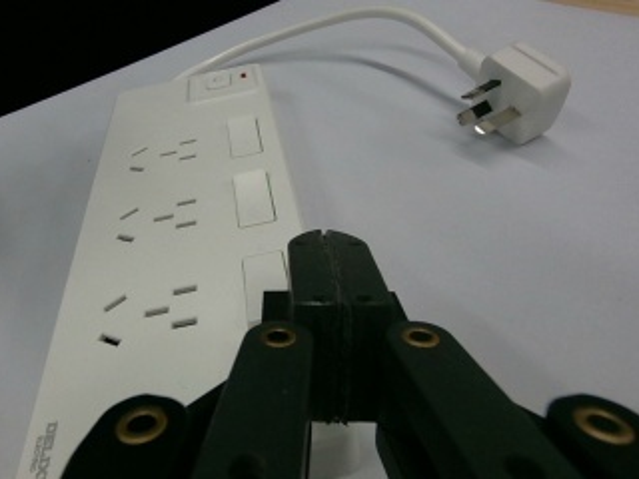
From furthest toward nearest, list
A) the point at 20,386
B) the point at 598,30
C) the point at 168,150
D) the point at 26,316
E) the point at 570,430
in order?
the point at 598,30
the point at 168,150
the point at 26,316
the point at 20,386
the point at 570,430

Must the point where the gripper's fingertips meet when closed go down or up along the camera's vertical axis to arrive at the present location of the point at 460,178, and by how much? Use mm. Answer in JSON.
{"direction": "up", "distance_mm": 33}

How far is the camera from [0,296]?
17.5 cm

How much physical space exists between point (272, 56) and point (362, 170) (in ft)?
0.495

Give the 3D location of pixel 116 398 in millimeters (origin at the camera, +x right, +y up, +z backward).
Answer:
(-55, -43, -114)

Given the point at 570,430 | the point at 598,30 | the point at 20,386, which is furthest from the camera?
the point at 598,30

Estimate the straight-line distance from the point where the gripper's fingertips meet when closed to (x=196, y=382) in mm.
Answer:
46

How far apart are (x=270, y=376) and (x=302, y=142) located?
0.600 ft

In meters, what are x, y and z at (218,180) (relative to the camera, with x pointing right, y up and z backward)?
(-0.041, 0.024, -0.175)

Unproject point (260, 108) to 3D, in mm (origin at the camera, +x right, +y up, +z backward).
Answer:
(-29, 64, -210)

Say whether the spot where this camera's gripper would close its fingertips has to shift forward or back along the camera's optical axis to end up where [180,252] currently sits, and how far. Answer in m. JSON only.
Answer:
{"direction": "forward", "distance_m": 0.036}

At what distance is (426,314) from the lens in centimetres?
15.0

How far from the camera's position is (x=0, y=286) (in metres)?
0.179

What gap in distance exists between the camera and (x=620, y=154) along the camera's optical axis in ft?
0.648

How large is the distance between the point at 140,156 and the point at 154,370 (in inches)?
4.43

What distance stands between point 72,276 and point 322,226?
0.098m

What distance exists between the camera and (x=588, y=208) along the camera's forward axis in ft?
0.581

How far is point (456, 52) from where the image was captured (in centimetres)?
22.2

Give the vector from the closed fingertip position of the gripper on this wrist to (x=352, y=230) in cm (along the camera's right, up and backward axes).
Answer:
(1.3, 1.0, -6.9)

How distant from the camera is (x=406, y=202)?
190mm

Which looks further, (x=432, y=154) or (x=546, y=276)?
(x=432, y=154)

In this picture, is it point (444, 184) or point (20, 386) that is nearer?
point (20, 386)

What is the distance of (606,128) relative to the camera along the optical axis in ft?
0.693

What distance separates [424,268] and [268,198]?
0.063m

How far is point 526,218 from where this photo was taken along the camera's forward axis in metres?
0.176

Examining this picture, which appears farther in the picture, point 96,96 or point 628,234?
point 96,96

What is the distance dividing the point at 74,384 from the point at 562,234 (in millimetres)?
173
